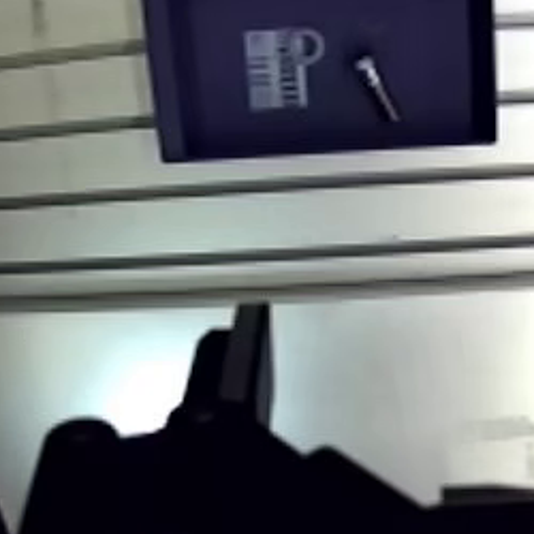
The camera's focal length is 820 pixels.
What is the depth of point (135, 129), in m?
0.531
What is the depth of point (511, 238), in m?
0.553
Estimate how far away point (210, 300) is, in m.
0.574
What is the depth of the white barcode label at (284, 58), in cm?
51.9
